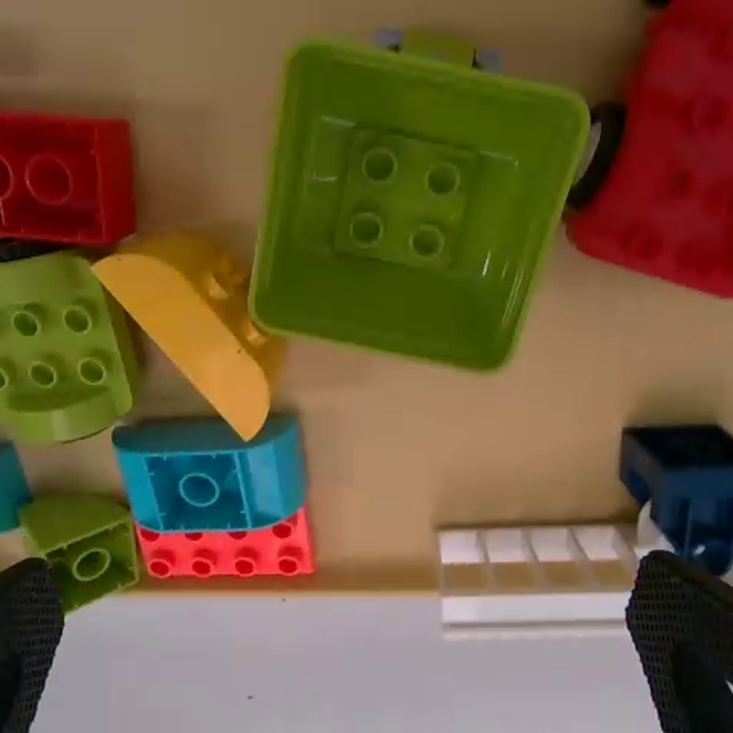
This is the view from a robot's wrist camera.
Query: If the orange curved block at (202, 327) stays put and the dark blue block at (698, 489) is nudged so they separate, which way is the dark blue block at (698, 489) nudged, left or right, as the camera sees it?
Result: right
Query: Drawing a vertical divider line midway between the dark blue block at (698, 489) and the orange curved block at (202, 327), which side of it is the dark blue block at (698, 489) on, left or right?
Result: right
